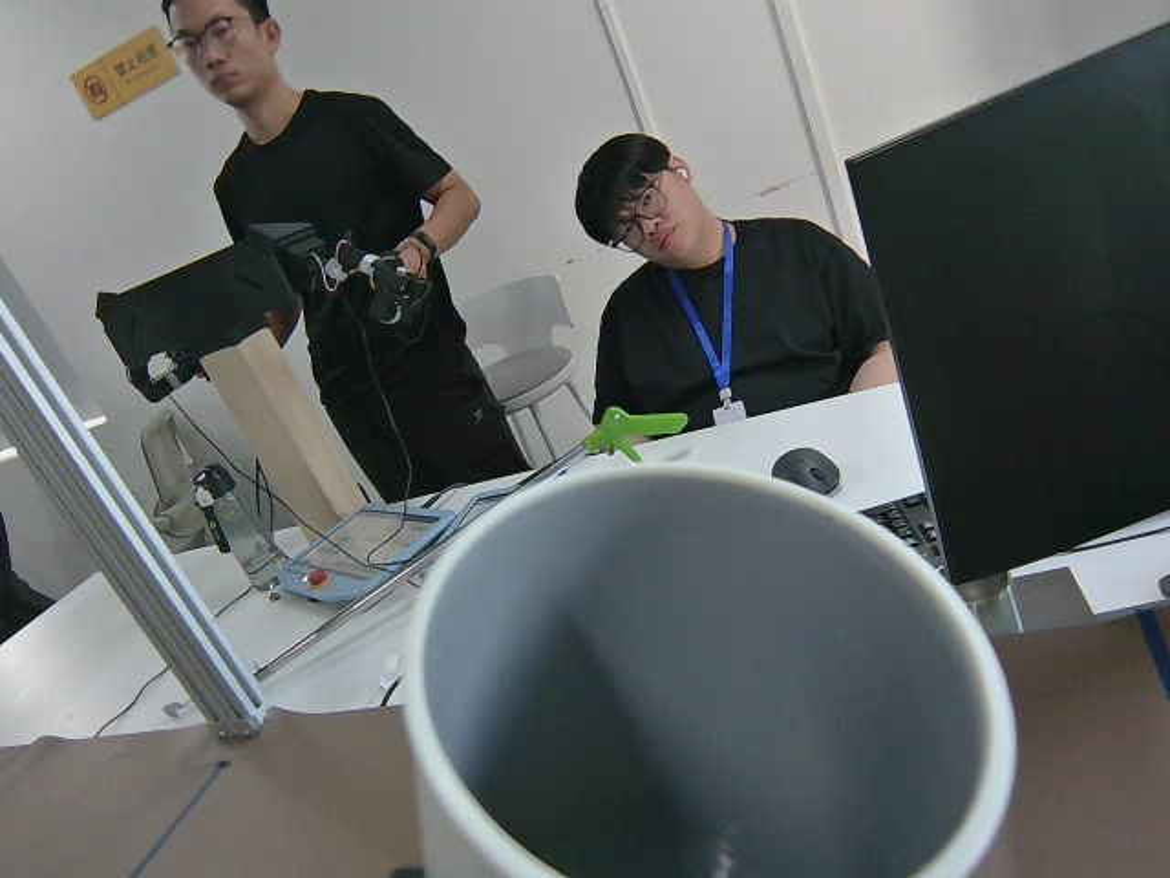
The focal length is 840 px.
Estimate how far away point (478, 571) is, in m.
0.132
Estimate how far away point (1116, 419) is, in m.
0.559
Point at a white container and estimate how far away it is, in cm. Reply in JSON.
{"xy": [684, 668], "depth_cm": 16.0}
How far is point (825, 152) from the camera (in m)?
2.300
